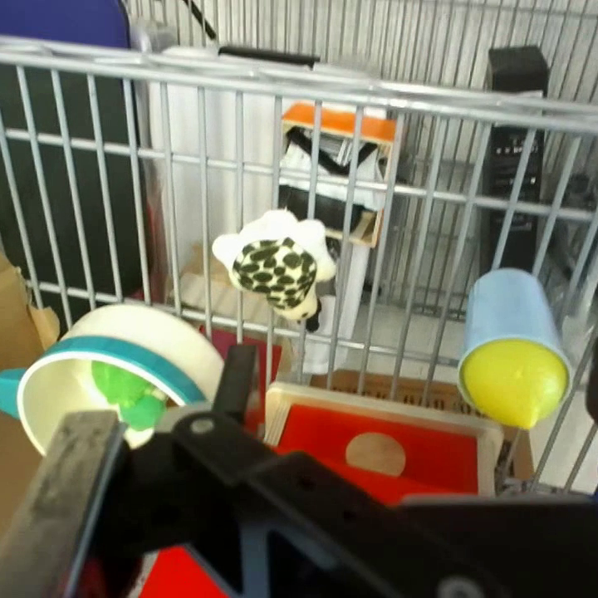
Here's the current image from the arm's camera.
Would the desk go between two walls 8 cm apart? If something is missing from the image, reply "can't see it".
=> can't see it
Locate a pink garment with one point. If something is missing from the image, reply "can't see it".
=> can't see it
